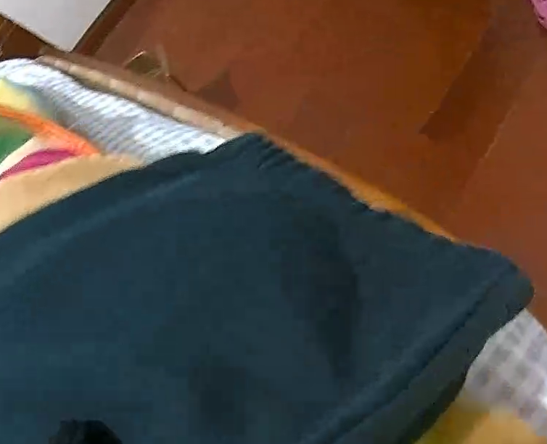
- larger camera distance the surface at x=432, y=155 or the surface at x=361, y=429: the surface at x=432, y=155
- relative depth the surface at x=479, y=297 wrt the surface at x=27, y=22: -118.1 cm
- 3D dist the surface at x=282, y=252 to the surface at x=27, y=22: 157.6 cm
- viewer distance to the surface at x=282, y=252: 12.2 cm
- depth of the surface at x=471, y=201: 66.2 cm
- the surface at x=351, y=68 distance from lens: 87.6 cm
